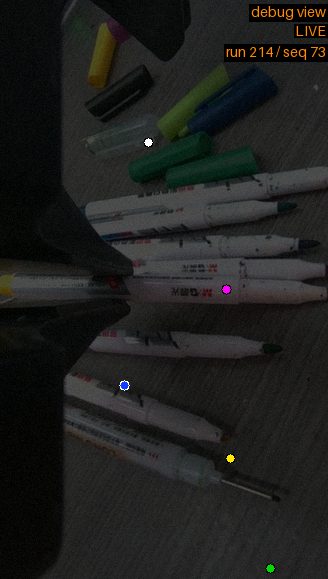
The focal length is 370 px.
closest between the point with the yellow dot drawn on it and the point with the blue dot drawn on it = the point with the yellow dot drawn on it
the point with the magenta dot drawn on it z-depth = 13 cm
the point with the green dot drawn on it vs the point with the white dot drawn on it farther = the point with the white dot drawn on it
